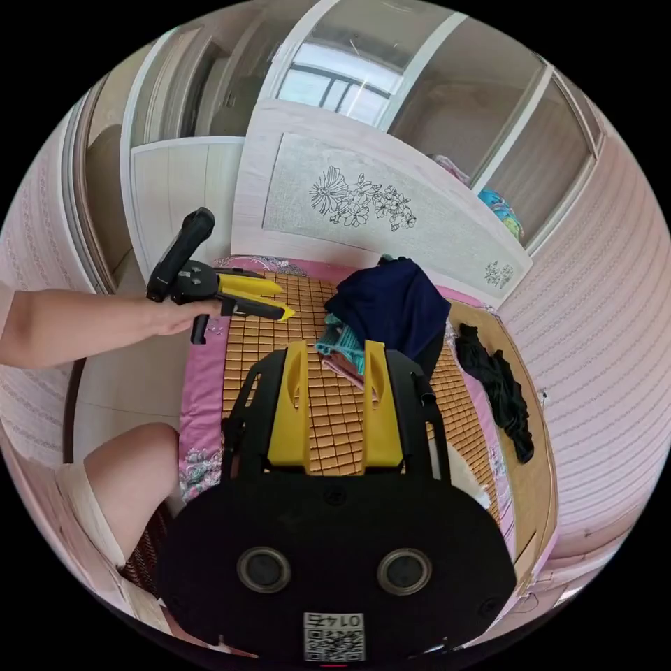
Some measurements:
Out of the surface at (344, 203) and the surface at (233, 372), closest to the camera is the surface at (233, 372).
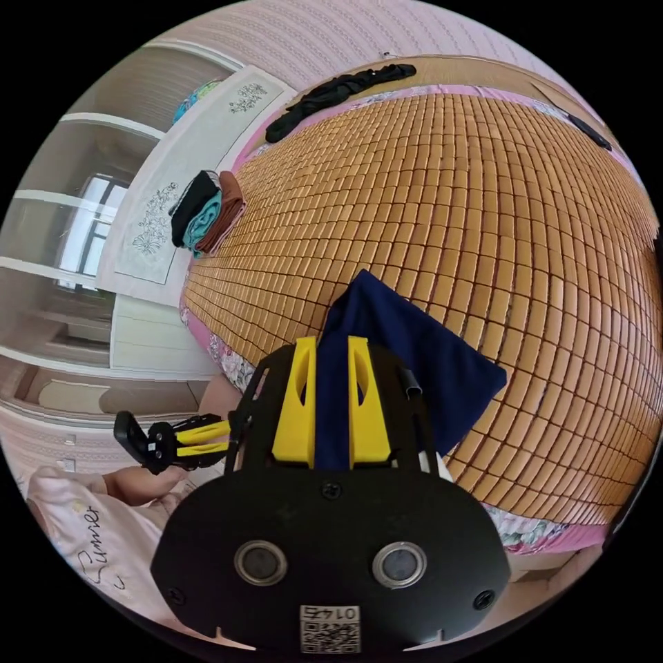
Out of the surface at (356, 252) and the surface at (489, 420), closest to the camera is the surface at (489, 420).
